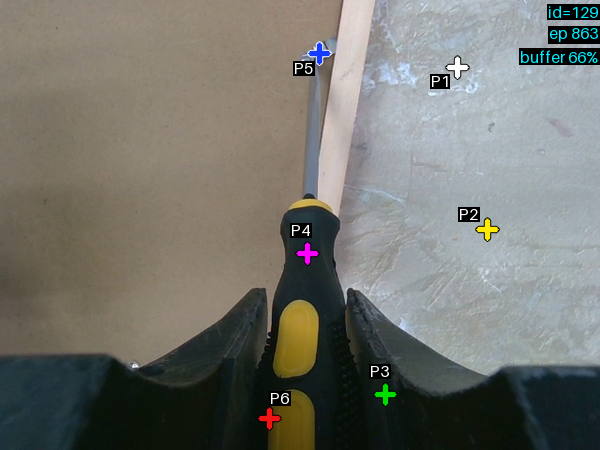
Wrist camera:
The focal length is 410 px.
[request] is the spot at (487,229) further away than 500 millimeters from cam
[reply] no
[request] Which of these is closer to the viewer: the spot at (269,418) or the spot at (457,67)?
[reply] the spot at (269,418)
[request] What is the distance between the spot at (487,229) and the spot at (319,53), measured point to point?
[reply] 132 millimeters
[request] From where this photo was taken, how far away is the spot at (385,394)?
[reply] 78 millimeters
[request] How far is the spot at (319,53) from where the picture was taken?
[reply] 209 millimeters
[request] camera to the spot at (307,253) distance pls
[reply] 131 millimeters
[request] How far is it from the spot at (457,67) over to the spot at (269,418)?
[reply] 195 millimeters
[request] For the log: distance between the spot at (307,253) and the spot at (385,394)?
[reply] 60 millimeters
